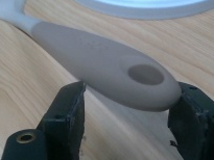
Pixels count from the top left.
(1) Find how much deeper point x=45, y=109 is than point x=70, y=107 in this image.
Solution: 2.8 in
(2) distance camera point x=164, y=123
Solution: 5.6 in
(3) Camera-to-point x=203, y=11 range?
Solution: 8.2 in
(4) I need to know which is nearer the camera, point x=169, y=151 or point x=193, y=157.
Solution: Point x=193, y=157
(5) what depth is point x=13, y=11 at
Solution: 8.8 in
